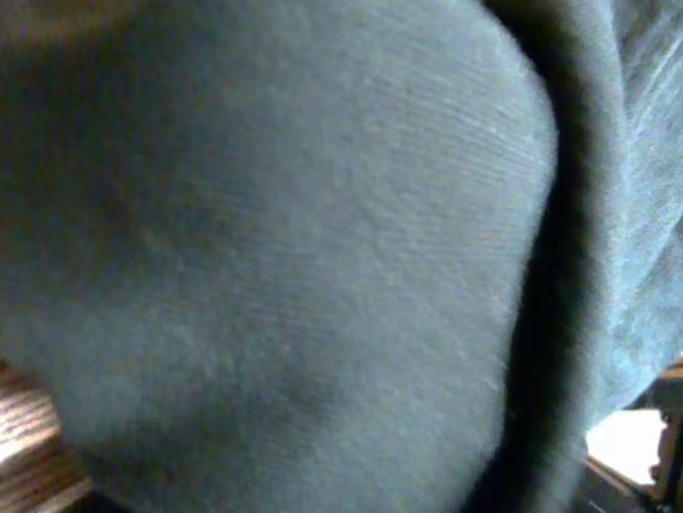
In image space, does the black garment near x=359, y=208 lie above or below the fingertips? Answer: above
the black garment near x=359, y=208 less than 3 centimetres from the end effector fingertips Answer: no
